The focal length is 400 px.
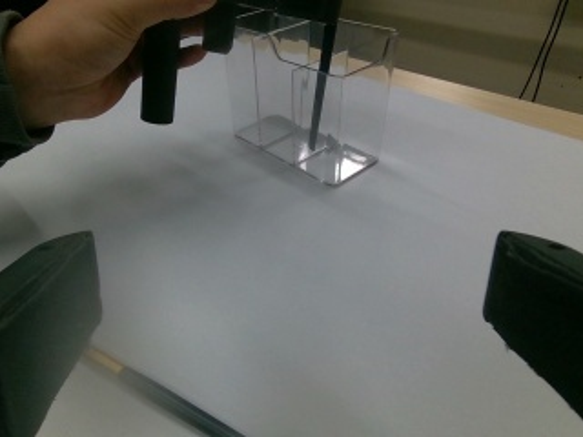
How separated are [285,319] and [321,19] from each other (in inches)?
7.39

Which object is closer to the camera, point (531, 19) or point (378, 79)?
point (378, 79)

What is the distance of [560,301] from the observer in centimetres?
7.5

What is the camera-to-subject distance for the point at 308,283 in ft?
0.764

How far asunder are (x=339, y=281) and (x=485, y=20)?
4.627 ft

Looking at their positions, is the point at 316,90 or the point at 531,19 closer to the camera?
the point at 316,90

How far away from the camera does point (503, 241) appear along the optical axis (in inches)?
3.37

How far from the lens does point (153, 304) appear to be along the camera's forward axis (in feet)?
0.723

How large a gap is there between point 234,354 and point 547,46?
1.450m

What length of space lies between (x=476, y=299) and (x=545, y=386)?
1.98 inches

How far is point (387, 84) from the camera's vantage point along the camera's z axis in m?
0.288

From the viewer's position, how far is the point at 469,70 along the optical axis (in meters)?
1.432

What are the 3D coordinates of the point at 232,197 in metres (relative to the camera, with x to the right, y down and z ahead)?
(-0.045, -0.016, 0.298)

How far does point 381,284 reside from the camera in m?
0.232

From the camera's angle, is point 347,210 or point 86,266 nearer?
point 86,266

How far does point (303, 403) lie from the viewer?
7.04 inches

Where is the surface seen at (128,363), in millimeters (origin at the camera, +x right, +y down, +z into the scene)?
(-82, 73, 193)

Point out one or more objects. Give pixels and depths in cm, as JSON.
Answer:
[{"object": "holder", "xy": [350, 86], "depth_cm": 25.9}]
